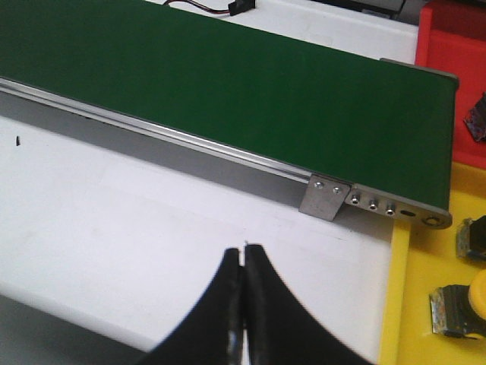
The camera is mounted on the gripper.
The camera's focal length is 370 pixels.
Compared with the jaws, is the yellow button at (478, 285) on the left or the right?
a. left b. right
b

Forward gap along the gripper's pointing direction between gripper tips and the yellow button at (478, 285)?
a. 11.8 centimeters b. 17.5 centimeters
a

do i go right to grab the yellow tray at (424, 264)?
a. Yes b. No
a

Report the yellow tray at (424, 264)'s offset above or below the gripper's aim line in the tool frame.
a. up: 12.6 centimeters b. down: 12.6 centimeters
b

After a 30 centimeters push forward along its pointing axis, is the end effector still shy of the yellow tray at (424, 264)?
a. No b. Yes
a

